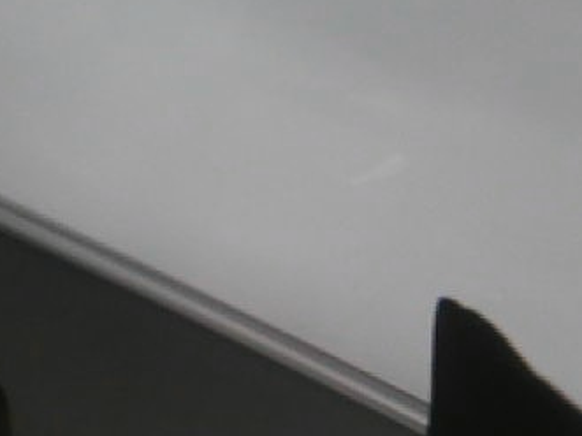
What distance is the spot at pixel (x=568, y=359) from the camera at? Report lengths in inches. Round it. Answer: approx. 15 in
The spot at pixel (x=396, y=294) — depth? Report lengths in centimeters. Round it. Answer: approx. 39 cm
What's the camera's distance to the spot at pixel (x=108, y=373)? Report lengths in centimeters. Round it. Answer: approx. 111 cm
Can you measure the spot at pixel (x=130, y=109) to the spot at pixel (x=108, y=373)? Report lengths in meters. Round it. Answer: approx. 0.78 m
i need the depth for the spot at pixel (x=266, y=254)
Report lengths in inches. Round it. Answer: approx. 16 in
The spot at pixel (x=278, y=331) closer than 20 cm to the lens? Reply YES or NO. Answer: NO
